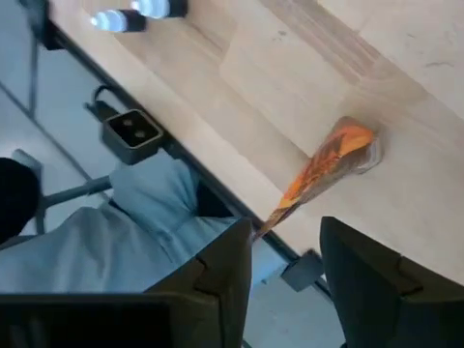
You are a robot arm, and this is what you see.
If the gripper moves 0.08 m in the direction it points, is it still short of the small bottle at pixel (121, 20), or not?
Yes

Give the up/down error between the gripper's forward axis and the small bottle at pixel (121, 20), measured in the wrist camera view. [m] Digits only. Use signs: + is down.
-0.087

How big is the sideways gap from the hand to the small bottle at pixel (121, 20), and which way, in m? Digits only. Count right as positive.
-0.125

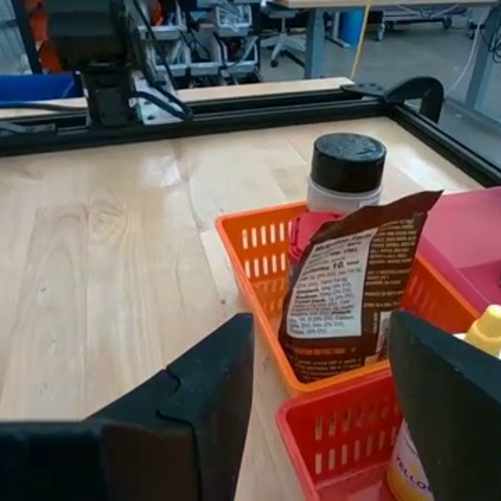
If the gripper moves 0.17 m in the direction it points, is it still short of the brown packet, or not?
No

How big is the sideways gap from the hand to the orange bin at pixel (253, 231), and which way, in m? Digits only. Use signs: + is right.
-0.027

